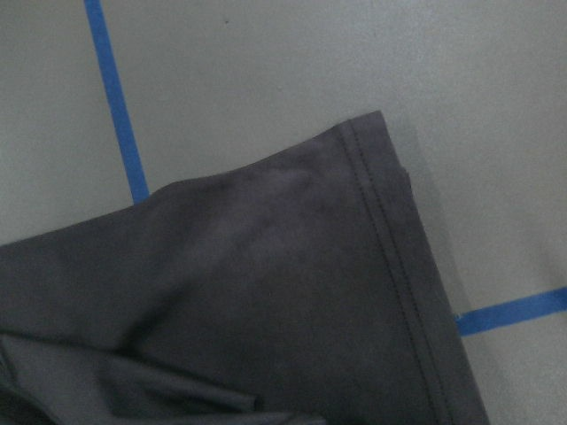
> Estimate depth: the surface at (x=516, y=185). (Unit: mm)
189
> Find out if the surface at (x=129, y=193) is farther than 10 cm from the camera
Yes.
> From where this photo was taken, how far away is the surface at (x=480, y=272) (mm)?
188
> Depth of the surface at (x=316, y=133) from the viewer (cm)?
20.9
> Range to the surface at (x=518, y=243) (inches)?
7.3
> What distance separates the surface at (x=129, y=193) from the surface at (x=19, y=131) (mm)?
82
